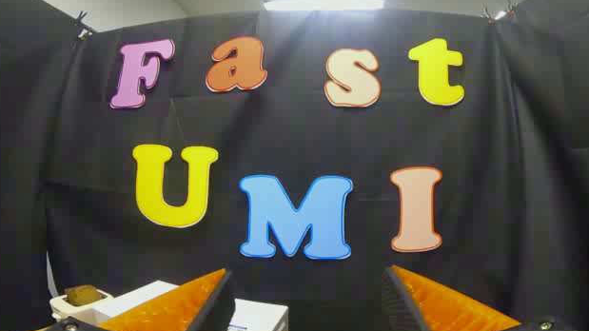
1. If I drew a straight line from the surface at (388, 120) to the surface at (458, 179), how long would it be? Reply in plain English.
Roughly 29.1cm.
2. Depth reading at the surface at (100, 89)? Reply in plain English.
95.6cm or so.
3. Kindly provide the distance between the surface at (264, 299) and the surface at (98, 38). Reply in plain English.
I get 130.0cm.
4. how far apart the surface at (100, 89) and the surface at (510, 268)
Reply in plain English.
It comes to 154.4cm.
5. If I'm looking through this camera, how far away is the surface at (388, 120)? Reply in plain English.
Looks like 85.4cm.
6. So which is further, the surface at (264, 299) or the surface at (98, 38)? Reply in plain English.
the surface at (98, 38)
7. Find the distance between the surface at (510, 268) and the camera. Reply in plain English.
The depth is 68.3cm.
